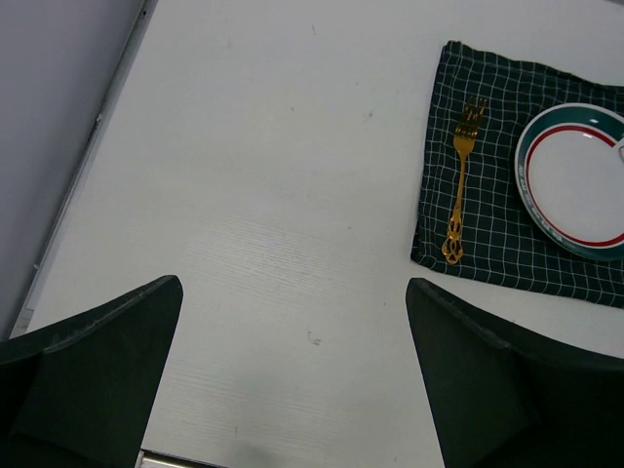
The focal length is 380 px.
<question>Give the depth of the fork near 464,145 relative to the camera. In centimeters, please.</question>
<answer>45.5</answer>
<question>Looking at this photo, is the point at 268,204 farther from the camera than the point at 488,33? Yes or no?</question>
<answer>no</answer>
<question>So how far away from us is the plate near 575,180 in this picture? In centimeters, please.</question>
<answer>45.8</answer>
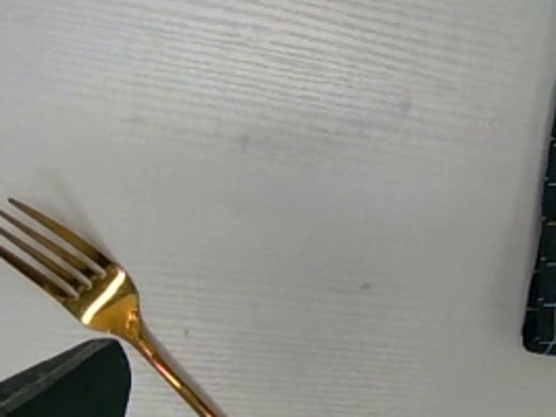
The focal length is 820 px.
<question>Give the depth of the fork near 109,301 relative to the camera. In centimeters, please.</question>
<answer>33.4</answer>
<question>So how far away from us is the point at 113,388 in this picture? In centimeters, please.</question>
<answer>14.7</answer>
